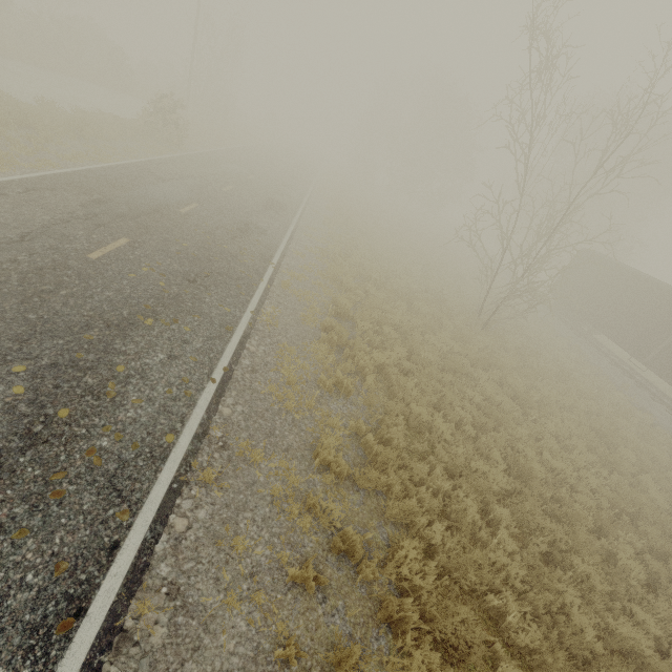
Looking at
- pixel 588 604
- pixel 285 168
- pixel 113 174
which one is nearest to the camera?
pixel 588 604

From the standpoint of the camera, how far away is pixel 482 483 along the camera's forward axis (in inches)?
266

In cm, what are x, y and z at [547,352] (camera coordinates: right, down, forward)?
(1111, 85, 1764)

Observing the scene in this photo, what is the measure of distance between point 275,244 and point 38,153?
8.45 metres

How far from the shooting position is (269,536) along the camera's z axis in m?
4.66

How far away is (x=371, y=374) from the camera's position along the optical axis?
344 inches

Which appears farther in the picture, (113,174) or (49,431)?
(113,174)

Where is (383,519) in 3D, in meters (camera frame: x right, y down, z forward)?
(0.81, 3.10, 5.68)

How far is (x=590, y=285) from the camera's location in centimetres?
2236

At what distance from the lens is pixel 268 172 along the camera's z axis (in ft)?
81.4

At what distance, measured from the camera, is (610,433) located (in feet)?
38.6

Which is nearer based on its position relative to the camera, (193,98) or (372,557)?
(372,557)

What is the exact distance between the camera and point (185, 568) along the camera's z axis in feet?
13.0

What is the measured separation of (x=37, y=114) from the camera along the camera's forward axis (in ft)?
46.4

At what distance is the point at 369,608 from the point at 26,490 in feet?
14.4

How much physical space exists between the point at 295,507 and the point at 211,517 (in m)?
1.18

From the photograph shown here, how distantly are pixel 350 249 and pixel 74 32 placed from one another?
102 ft

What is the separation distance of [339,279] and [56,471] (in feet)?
35.6

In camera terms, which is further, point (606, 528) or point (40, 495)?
point (606, 528)

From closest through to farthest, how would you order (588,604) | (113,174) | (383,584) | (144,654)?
1. (144,654)
2. (383,584)
3. (588,604)
4. (113,174)
